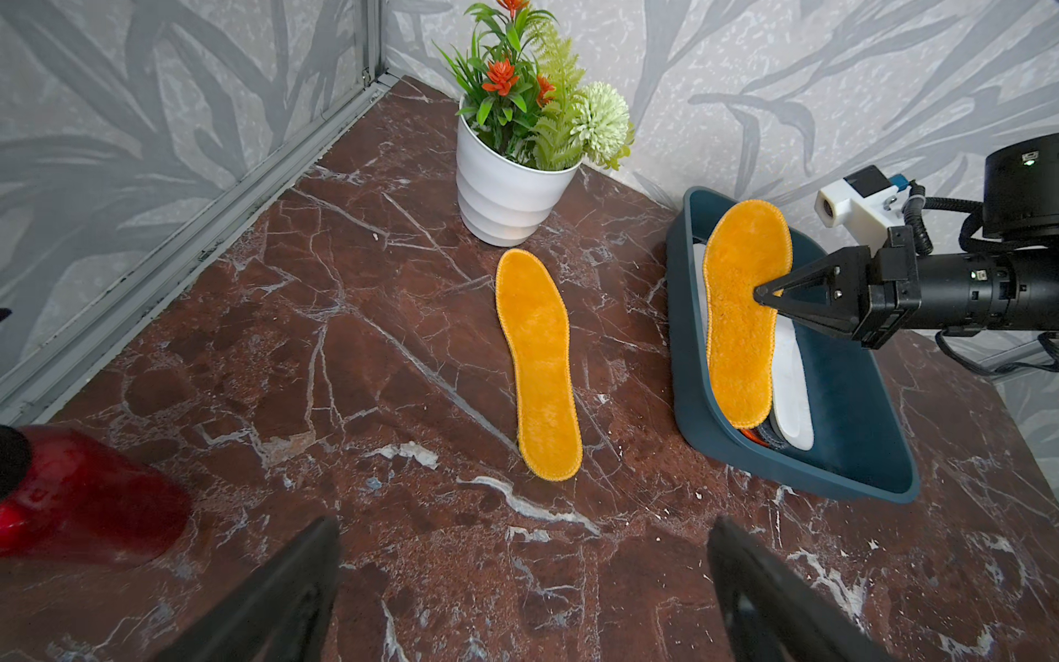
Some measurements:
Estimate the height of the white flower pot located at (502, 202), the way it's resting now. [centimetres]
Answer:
10.7 centimeters.
